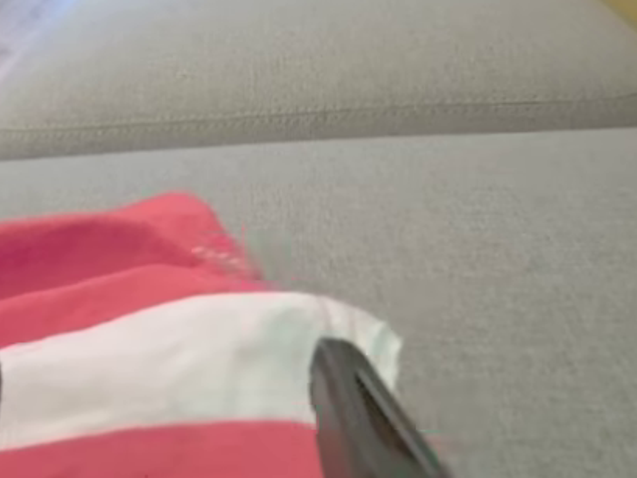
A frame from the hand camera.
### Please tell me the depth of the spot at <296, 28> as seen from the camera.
25.3 inches

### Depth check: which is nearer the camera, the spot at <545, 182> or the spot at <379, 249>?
The spot at <379, 249>

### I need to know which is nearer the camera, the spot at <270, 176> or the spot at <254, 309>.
The spot at <254, 309>

